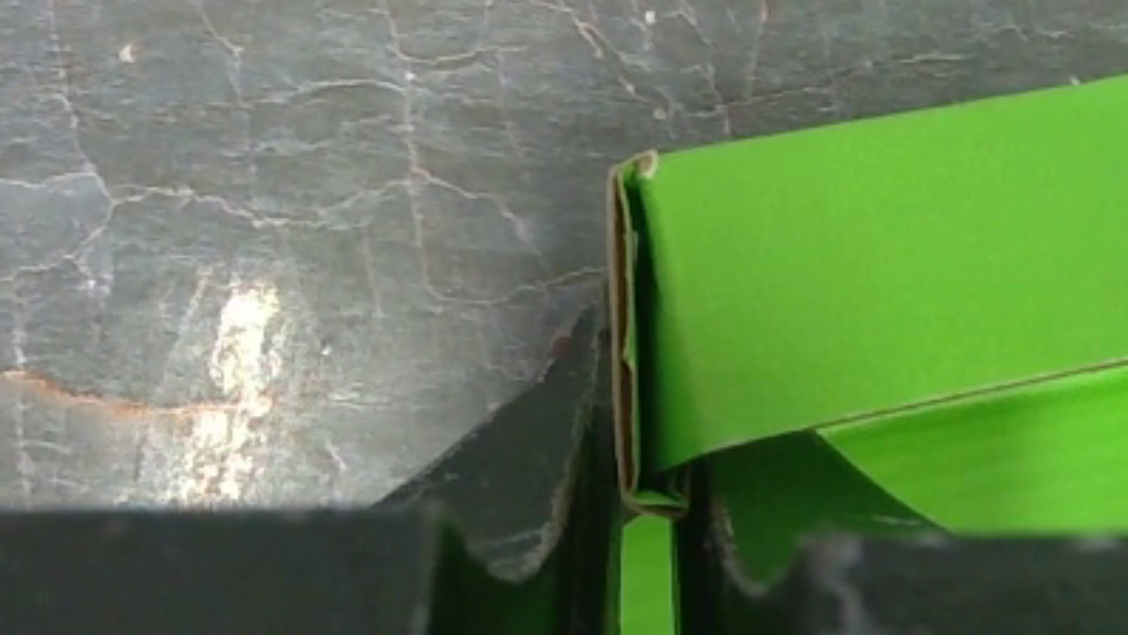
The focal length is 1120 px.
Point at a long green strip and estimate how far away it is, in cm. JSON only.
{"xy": [996, 245], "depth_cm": 8.3}
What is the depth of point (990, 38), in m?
0.175
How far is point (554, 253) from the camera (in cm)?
16.0
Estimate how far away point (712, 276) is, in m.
0.088
